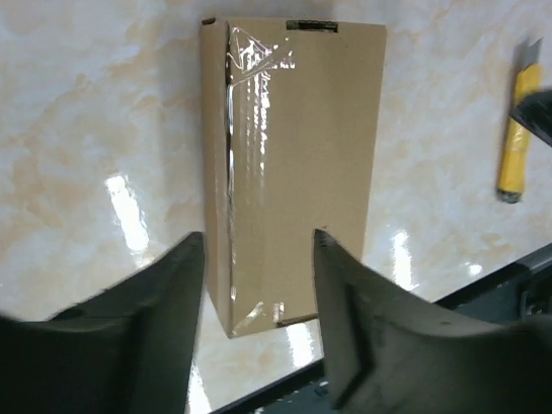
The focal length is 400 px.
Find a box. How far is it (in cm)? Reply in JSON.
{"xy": [292, 86], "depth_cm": 20.4}
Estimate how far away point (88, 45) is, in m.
0.21
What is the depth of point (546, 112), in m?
0.16
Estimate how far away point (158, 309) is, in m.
0.08
